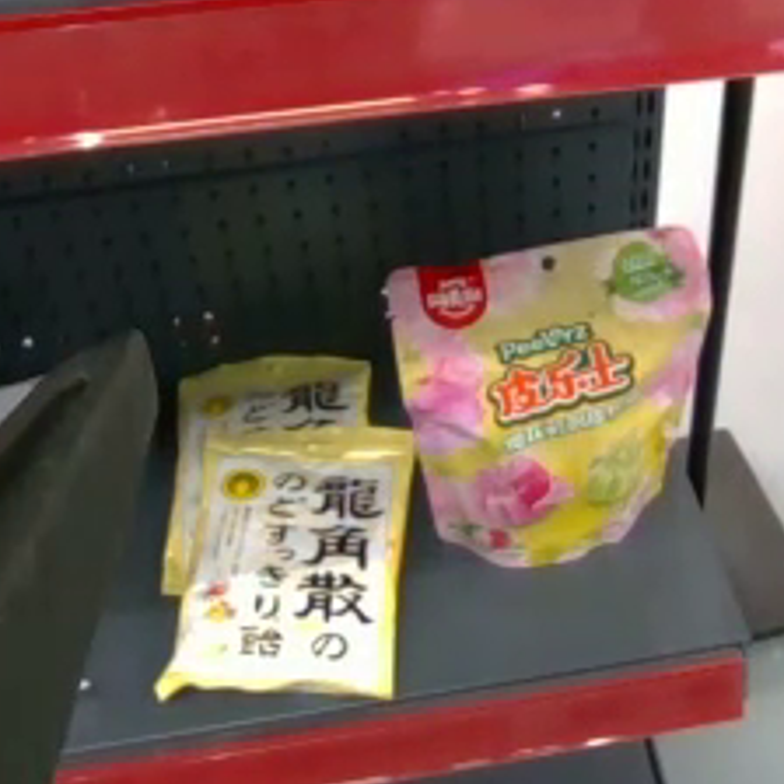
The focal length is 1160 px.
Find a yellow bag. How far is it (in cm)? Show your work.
Pixel: (288, 516)
Endpoints: (192, 556), (398, 576)
Span in pixels = √((398 − 192)² + (576 − 556)²) = 207 px
Actual span ≈ 12.5 cm
Depth = focal length × actual span ÷ span in pixels = 1160 × 12.5 ÷ 207 = 70.0 cm
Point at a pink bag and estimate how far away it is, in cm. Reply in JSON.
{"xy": [551, 386], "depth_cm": 65.5}
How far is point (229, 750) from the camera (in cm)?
65.2
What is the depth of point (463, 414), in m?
0.655
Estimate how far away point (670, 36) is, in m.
0.374
